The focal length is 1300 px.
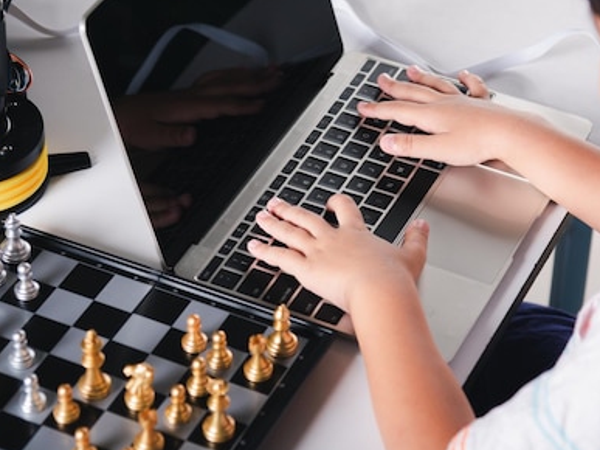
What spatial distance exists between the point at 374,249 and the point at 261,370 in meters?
0.18

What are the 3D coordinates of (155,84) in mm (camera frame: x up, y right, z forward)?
(132, -136, 1218)

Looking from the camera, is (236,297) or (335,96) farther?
(335,96)

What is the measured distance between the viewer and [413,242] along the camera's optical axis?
4.14 feet

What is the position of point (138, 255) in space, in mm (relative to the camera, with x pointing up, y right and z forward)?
(-30, -161, 1293)

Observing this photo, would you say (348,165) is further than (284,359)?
Yes

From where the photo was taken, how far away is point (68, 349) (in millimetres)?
1145

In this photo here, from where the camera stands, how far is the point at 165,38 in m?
1.23

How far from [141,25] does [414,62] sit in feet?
1.45

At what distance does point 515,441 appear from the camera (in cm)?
99

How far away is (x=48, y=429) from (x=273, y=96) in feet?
1.60

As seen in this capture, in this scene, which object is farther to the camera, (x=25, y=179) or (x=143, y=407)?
(x=25, y=179)

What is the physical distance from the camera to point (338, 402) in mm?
1148

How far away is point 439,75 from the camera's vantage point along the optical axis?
1.51 meters

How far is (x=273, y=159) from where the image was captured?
1393 mm

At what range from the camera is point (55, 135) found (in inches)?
55.9

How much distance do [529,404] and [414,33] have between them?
2.27 ft

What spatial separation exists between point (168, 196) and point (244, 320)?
0.49 feet

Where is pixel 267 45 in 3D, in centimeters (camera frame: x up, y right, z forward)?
(19, -4, 140)

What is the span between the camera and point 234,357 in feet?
3.76

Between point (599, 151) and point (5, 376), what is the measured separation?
64 centimetres
